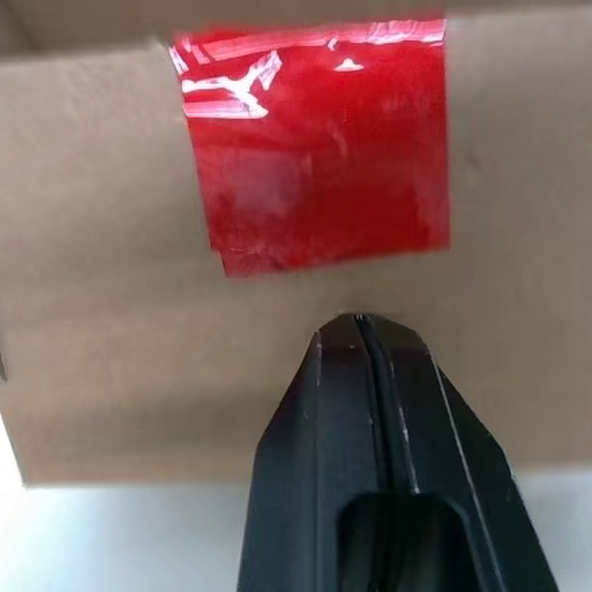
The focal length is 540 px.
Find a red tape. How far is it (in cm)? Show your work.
Position in the image: (310, 144)
Edges: (194, 155), (447, 140)
Span in pixels = sqrt((447 - 194)^2 + (155 - 140)^2) = 253 px
Real span: about 4.1 cm
Depth = focal length * real span / span in pixels = 540 * 4.1 / 253 = 8.8 cm
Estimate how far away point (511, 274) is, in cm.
9.4
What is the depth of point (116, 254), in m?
0.092
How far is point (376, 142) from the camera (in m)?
0.085
